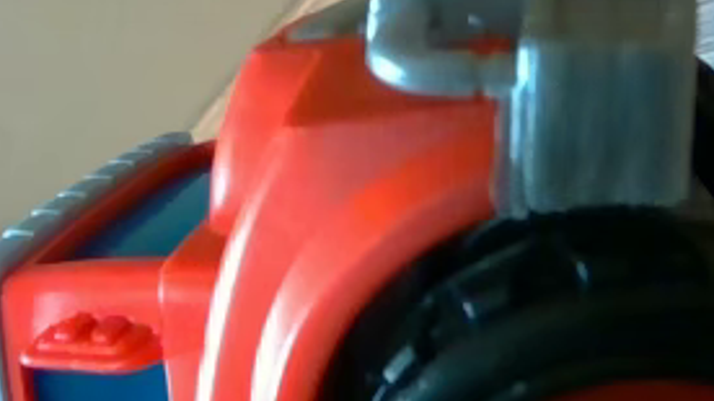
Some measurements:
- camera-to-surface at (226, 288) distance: 6.1 cm
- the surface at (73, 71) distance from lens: 43.6 cm
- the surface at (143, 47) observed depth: 41.8 cm
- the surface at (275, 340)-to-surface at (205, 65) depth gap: 40.9 cm
